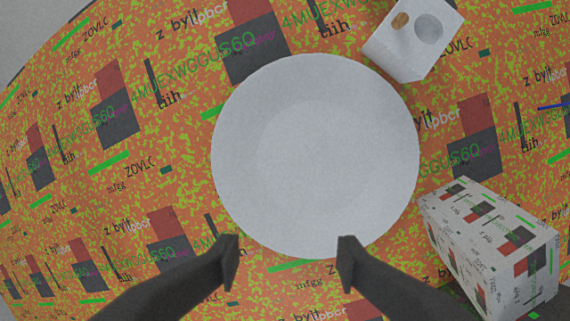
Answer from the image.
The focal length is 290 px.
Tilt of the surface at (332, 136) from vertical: 90 degrees
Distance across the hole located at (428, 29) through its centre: 3.0 cm
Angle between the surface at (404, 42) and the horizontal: 0 degrees
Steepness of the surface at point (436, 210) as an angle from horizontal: 90 degrees
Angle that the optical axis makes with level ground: 77 degrees
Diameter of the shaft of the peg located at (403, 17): 1.1 cm
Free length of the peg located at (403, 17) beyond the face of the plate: 2.1 cm
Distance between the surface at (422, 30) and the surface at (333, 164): 17.7 cm
